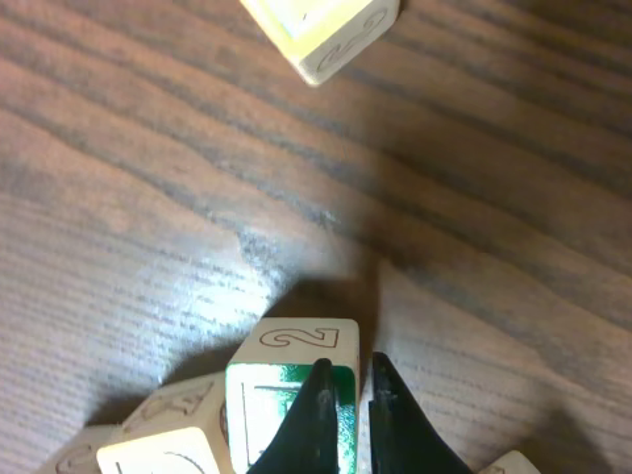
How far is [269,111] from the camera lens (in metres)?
0.118

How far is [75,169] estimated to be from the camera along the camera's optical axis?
12.8 cm

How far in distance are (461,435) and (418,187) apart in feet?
0.248

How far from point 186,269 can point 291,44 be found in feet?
0.240

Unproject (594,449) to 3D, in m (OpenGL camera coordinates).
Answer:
(0.083, -0.063, -0.122)

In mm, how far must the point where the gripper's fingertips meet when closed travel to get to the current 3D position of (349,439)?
14

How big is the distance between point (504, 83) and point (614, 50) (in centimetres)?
2.8

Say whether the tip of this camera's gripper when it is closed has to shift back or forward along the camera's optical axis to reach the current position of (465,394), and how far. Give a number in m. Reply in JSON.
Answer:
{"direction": "forward", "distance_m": 0.029}

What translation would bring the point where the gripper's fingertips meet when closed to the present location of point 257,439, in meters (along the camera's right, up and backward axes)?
(-0.018, -0.013, -0.006)

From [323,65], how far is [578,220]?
79 mm

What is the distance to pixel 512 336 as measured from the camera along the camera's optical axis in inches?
4.71

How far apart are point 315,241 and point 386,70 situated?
5.0 cm

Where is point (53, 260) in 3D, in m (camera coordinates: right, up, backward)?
(-0.080, -0.007, -0.134)

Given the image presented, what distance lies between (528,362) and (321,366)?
7.0cm

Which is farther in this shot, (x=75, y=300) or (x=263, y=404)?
(x=75, y=300)

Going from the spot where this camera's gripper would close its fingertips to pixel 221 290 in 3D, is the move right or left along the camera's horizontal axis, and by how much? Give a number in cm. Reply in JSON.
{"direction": "left", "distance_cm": 3.2}

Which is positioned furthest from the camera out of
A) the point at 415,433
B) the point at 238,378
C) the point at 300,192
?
the point at 300,192

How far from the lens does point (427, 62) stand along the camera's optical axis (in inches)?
4.36

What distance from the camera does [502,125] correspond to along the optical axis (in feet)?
0.364

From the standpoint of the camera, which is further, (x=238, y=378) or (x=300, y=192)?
(x=300, y=192)

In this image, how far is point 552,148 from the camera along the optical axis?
0.362ft

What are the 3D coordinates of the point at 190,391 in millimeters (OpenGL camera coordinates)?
(-36, -45, -125)

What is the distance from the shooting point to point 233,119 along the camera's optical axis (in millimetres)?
120

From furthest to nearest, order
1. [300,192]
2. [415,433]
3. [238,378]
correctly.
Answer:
[300,192]
[238,378]
[415,433]

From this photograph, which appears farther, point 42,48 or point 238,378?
point 42,48

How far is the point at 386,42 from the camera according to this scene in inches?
4.39

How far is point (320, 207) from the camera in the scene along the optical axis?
12.1 centimetres
